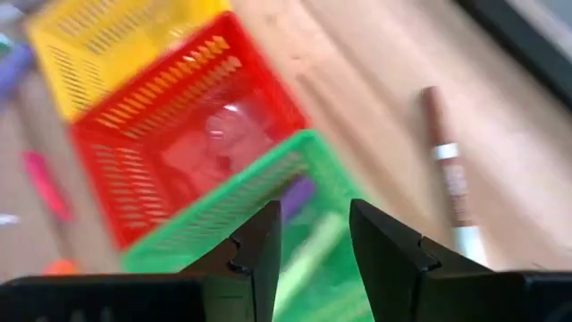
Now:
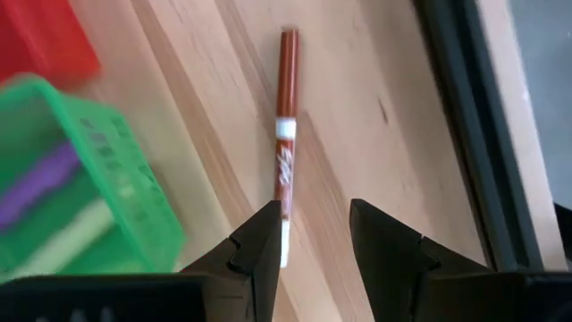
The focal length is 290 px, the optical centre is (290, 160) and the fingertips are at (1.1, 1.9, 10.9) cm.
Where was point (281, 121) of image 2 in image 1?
[440, 146]
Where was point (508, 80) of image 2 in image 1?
out of view
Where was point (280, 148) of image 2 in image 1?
[442, 169]
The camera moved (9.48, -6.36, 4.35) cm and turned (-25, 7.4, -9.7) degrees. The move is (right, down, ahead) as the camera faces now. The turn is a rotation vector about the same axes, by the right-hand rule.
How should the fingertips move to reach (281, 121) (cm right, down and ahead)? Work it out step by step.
Match in image 1: (440, 146)
Lens distortion: small
Without the rotation = (440, 146) rotated by (25, -7.4, 9.7) degrees = (419, 38)
Parallax in x = 419 - 281 = 138 px
Pixels from centre = 419 - 290 = 129 px
Depth = (focal length × move right - pixels from centre × move ahead) / parallax = (290 × 9.48 - 129 × 4.35) / 138 = (2749.2 - 561.15) / 138 = 2188.05 / 138 = 15.9 cm
Right of the camera = (x - centre x) × depth / focal length = (281 - 290) × 15.9 / 290 = -0.5 cm
Down from the camera = (y - centre y) × depth / focal length = (121 - 160) × 15.9 / 290 = -2.1 cm
From the fingertips = (right, down, depth) - fingertips = (-0.5, -2.1, 15.9) - (1.1, 1.9, 10.9) = (-1.6, -4.0, 5.0) cm
Would the fingertips close on that exact spot? no
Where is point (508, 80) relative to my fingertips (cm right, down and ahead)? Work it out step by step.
Match in image 1: out of view, so can't triangulate
Estimated depth ≈ 13.9 cm
Right of the camera = (x - centre x) × depth / focal length = (508 - 290) × 13.9 / 290 = 10.4 cm
Down from the camera = (y - centre y) × depth / focal length = (80 - 160) × 13.9 / 290 = -3.8 cm
From the fingertips = (right, down, depth) - fingertips = (10.4, -3.8, 13.9) - (1.1, 1.9, 10.9) = (9.3, -5.7, 3.0) cm
Would the fingertips close on that exact spot? no
